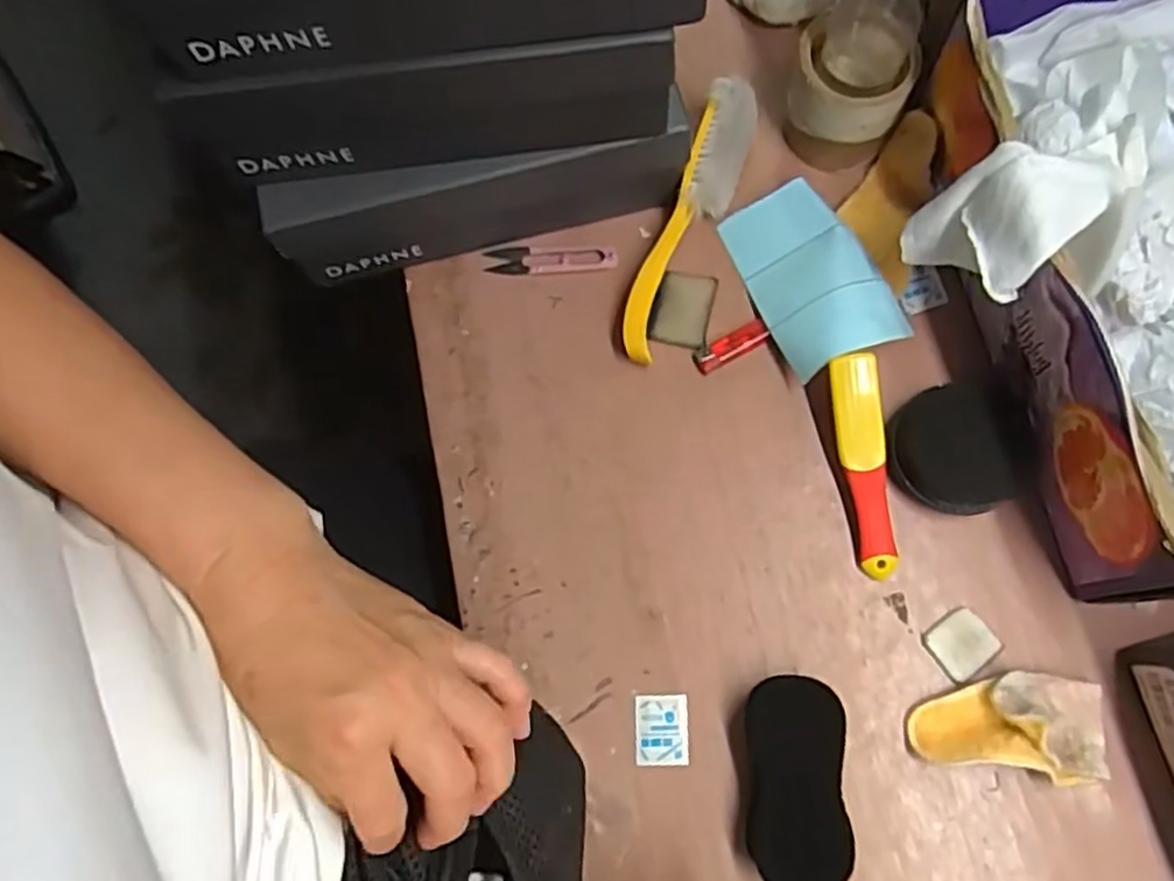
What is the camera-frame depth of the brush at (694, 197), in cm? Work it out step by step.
Edges: (746, 82), (634, 362)
Physical span across the view ≈ 23.0 cm
Span in pixels = √((746 − 634)² + (362 − 82)²) = 302 px
Focal length ≈ 790 px
Depth = focal length × physical span / span in pixels = 790 × 23.0 / 302 = 60.2 cm
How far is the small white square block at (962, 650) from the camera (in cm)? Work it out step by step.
Edges: (940, 618), (982, 669)
Physical span across the view ≈ 4.6 cm
Span in pixels = √((982 − 940)² + (669 − 618)²) = 66 px
Depth = focal length × physical span / span in pixels = 790 × 4.6 / 66 = 55.1 cm
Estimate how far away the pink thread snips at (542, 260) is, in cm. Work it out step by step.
Edges: (483, 256), (616, 256)
Physical span across the view ≈ 10.5 cm
Span in pixels = 616 − 483 = 133 px
Depth = focal length × physical span / span in pixels = 790 × 10.5 / 133 = 62.4 cm
